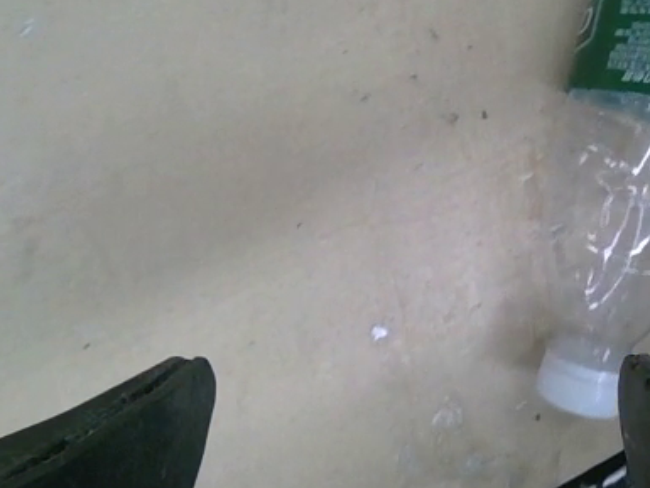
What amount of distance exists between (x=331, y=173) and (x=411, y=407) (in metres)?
0.095

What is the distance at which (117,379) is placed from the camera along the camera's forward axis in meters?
0.265

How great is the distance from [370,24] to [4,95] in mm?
119

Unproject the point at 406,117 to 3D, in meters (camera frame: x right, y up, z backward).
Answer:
(0.030, 0.046, -0.261)

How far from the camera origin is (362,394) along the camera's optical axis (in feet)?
0.906

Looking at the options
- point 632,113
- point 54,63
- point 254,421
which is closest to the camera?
point 632,113

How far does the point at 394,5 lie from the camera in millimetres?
255

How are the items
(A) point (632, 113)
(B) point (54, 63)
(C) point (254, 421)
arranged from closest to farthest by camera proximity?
(A) point (632, 113)
(B) point (54, 63)
(C) point (254, 421)

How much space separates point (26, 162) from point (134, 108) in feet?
0.123

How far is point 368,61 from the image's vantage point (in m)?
0.257

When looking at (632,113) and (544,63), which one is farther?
(544,63)

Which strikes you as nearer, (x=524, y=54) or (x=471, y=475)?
(x=524, y=54)

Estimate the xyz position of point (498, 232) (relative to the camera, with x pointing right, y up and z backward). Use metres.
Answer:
(0.067, 0.005, -0.272)

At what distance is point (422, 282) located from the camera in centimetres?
27.2

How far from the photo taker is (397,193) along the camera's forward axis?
0.871ft

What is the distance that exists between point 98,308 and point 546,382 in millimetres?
156

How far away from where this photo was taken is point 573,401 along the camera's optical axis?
0.795 feet

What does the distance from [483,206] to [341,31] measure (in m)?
0.082

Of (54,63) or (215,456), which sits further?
(215,456)

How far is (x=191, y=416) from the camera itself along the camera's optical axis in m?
0.142

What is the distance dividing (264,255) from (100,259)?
5.3 centimetres

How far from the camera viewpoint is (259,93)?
25.5 centimetres

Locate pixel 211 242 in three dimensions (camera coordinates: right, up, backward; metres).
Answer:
(-0.037, 0.001, -0.261)
